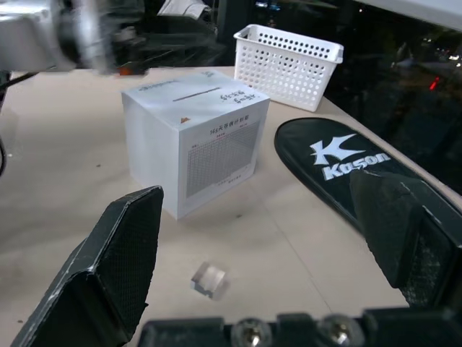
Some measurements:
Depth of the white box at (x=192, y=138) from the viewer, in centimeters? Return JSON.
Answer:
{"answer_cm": 32}
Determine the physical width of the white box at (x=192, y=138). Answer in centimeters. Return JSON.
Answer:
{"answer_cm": 20}
